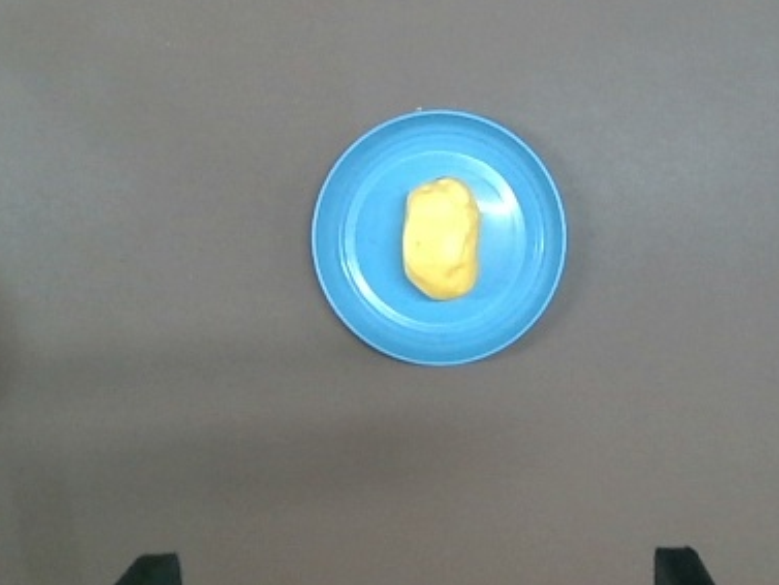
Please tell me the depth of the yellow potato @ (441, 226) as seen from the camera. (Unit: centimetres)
58.7 centimetres
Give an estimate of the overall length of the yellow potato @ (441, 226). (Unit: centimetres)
8.9 centimetres
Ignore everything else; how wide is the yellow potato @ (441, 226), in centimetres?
5.5 centimetres
